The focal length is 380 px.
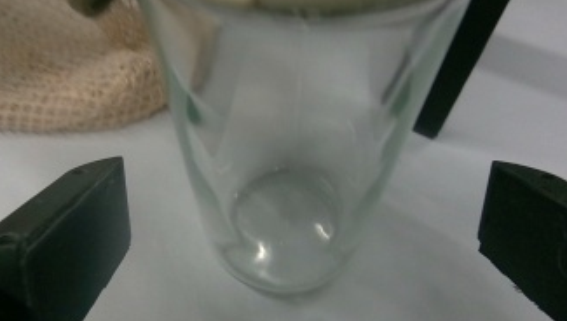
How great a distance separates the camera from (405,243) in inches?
5.86

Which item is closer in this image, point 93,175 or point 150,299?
point 93,175

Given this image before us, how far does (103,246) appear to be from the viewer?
0.067 m

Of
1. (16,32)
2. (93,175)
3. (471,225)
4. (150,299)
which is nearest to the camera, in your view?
(93,175)

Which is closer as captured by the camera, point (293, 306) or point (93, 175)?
point (93, 175)

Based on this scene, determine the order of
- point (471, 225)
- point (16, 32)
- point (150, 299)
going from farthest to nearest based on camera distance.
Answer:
point (16, 32) → point (471, 225) → point (150, 299)

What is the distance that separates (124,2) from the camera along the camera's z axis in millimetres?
189

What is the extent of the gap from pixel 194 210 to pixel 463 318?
0.344 feet

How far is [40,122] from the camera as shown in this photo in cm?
16.7

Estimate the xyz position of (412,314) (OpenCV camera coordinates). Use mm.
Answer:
(44, 53, 133)

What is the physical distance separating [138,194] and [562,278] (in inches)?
5.51

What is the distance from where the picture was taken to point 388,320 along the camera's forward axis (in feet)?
0.433

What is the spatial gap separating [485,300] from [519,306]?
0.037ft

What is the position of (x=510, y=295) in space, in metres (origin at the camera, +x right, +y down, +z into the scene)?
(0.080, 0.048, 0.139)

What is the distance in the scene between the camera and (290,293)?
0.135 m

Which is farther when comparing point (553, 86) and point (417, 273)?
point (553, 86)

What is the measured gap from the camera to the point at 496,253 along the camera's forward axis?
0.089 metres

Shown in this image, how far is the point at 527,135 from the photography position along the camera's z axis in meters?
0.185

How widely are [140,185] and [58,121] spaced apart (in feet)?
0.168

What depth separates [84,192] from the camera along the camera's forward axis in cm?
6.0

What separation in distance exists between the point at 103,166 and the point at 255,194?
0.091 m

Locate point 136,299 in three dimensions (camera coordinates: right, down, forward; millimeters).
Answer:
(-51, 48, 131)

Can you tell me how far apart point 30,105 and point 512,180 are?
184 mm
